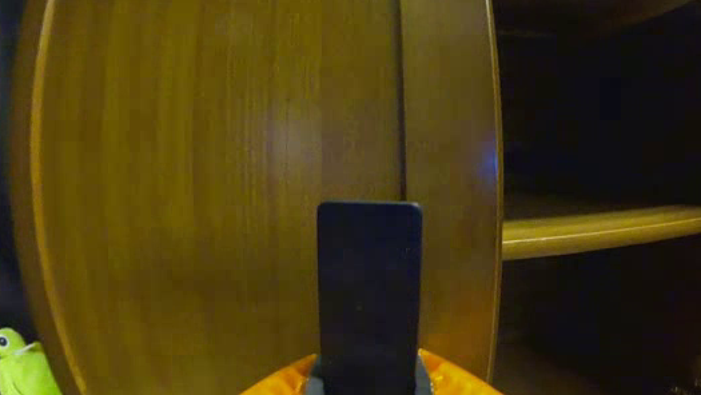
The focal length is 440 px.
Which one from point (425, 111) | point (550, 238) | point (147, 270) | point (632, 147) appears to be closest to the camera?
point (425, 111)

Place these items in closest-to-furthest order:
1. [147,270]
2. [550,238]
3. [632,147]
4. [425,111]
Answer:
[425,111]
[147,270]
[550,238]
[632,147]

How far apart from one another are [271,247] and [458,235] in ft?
0.24

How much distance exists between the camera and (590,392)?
16.45 inches

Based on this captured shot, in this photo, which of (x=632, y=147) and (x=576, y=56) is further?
(x=576, y=56)

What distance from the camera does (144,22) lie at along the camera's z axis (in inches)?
6.92

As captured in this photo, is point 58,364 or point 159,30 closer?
point 159,30

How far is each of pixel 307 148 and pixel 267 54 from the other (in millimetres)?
47

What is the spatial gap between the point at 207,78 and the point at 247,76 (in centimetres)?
2.0

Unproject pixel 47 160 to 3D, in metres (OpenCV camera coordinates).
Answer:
(-0.178, -0.019, 0.205)

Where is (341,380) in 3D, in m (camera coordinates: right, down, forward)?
(-0.003, 0.068, 0.127)

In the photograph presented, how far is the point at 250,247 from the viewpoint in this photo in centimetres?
17.2

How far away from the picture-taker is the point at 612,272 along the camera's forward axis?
1.497 feet

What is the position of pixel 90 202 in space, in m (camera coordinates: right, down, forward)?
(-0.138, 0.006, 0.197)

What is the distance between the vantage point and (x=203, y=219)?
0.17 meters

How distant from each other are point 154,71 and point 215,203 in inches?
3.04

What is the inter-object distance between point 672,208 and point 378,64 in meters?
0.32

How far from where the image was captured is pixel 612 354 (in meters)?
0.43

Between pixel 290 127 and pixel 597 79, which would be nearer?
pixel 290 127

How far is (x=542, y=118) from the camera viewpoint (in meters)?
0.56

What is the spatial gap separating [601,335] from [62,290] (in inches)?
22.81

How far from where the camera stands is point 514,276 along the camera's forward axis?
0.61 meters

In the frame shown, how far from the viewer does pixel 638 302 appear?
39.2cm
